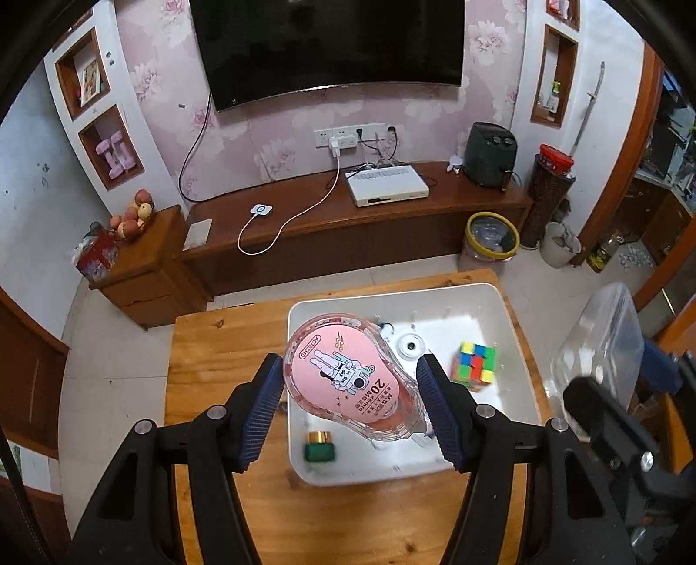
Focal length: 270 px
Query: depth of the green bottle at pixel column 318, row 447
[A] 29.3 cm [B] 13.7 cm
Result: A
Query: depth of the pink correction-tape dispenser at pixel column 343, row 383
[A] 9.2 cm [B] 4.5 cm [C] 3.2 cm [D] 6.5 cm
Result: A
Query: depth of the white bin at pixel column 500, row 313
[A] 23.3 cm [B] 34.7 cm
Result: B
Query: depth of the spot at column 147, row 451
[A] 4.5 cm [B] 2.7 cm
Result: A
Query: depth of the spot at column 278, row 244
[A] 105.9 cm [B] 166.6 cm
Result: A
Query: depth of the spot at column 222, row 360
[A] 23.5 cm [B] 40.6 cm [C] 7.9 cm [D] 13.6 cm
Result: B
